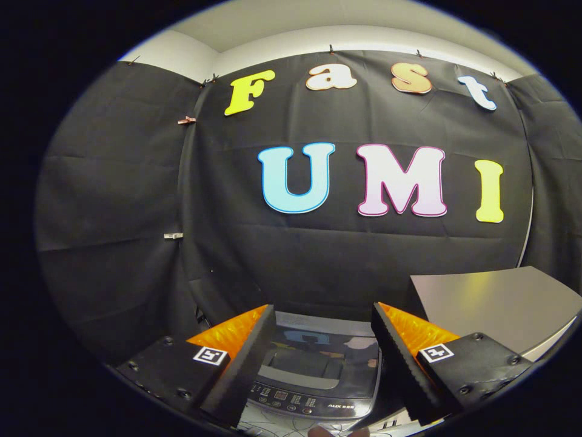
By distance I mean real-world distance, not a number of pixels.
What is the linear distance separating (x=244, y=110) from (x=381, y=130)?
673mm

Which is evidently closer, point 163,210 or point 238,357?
point 238,357

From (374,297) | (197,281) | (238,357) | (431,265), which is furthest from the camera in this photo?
(197,281)

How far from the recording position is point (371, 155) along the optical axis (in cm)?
67.8

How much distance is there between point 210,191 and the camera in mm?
922

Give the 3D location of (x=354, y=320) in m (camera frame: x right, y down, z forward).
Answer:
(0.257, 0.501, 0.715)

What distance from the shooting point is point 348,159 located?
0.710 metres

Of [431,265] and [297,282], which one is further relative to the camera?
[297,282]

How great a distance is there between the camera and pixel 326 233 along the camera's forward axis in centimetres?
74.2

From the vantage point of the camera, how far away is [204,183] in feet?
3.072

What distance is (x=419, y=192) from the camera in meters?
0.624

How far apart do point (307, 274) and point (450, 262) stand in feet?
1.955

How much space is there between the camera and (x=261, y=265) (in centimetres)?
84.1

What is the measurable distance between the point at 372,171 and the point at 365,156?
71mm

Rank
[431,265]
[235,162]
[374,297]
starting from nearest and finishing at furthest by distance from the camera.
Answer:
[431,265], [374,297], [235,162]

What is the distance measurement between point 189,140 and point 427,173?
1215 millimetres

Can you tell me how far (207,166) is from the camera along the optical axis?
3.055ft

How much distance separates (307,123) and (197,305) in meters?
1.222

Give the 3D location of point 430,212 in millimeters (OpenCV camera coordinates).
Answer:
(514, -34, 612)

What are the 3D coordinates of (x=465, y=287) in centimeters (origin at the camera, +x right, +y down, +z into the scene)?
(31.4, 14.6, 23.6)

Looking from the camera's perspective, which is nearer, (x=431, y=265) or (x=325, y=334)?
(x=325, y=334)

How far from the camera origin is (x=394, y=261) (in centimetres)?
65.8

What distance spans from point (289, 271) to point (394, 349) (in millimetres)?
746
